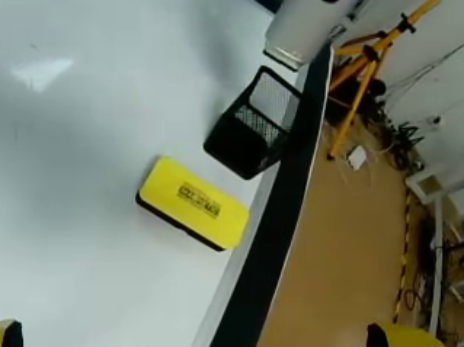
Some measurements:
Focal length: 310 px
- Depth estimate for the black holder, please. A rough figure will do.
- Somewhere near 381 mm.
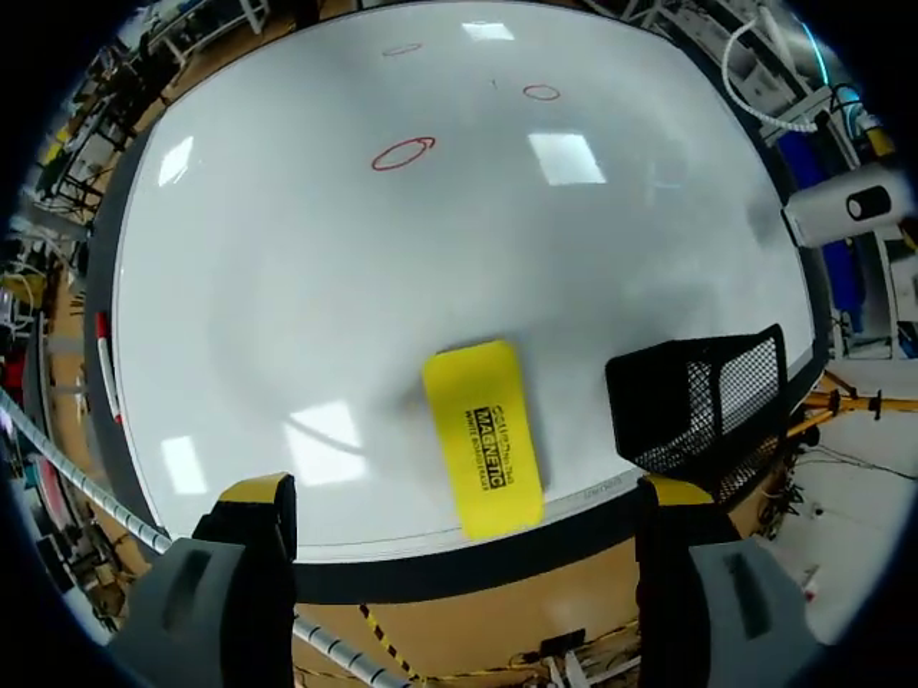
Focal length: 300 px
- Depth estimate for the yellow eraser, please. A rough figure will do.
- Somewhere near 153 mm.
